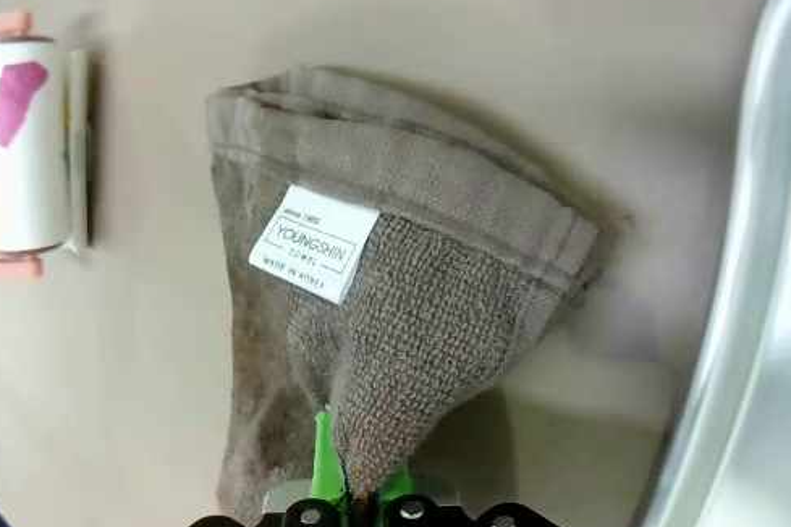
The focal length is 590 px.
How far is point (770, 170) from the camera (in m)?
0.106
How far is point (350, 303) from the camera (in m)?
0.138
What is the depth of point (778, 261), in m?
0.110
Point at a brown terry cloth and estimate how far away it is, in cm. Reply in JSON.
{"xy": [476, 251], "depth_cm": 12.9}
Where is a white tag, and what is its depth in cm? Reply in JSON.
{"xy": [311, 243], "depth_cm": 15.0}
